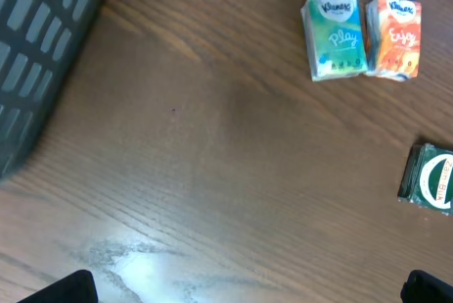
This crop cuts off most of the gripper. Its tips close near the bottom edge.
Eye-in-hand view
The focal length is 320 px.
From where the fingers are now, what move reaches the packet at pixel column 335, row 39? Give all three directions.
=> 83 millimetres to the right / 57 millimetres up / 255 millimetres forward
